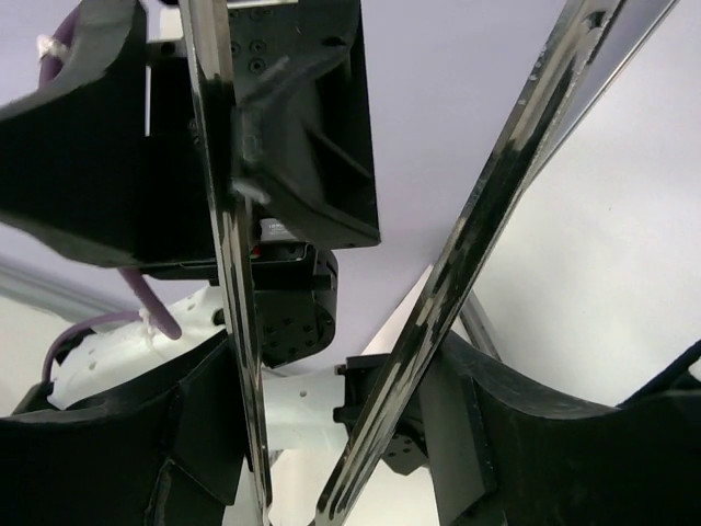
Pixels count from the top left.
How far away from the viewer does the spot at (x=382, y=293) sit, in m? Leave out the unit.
0.674
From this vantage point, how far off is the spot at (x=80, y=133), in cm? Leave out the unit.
11.2
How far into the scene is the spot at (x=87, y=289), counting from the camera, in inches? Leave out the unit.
26.1
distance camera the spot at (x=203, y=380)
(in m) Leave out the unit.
0.091
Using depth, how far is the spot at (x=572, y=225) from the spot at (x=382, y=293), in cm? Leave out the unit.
31.2
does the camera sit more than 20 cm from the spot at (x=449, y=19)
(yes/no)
yes
